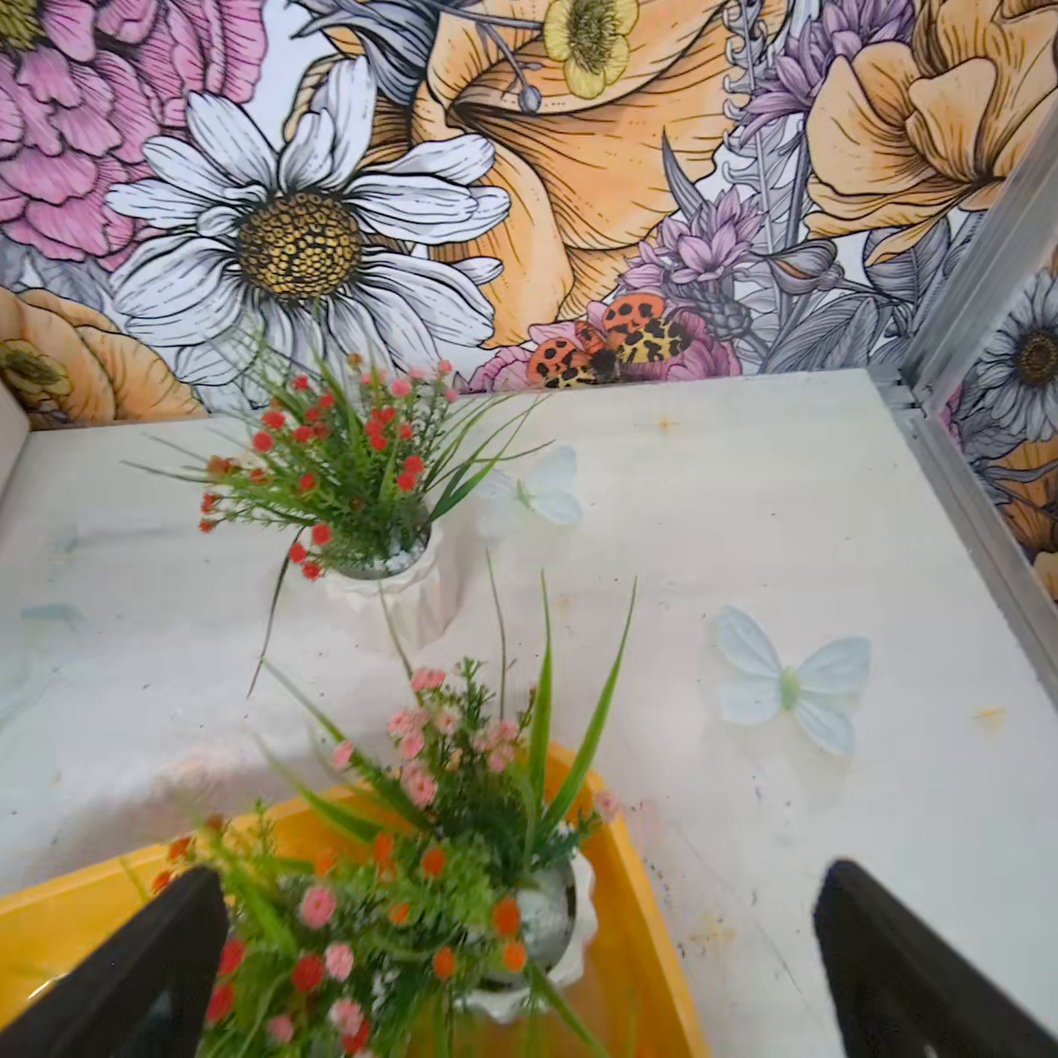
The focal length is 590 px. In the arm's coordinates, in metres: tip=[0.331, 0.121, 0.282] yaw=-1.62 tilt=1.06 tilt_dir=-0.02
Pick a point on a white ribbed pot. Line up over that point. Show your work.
White ribbed pot: at (419, 592)
Spot straight below the gripper: (540, 952)
Offset right in the picture: about -0.075 m
Offset up in the picture: about 0.183 m
Picture right, in the arm's axes = (cos(yaw), sin(yaw)) = (cos(-1.62), sin(-1.62)) = (-0.049, -0.999)
Picture up, in the arm's axes = (-sin(yaw), cos(yaw)) = (0.999, -0.049)
Move = offset right * picture right + offset up * picture up = -0.075 * (-0.049, -0.999) + 0.183 * (0.999, -0.049) = (0.186, 0.066) m
Goal = tip + move = (0.331, 0.121) + (0.186, 0.066) = (0.517, 0.187) m
Distance to move = sqrt(0.186^2 + 0.066^2) = 0.197 m
Lined up before the move (within 0.02 m)? 0.197 >= 0.02, so no
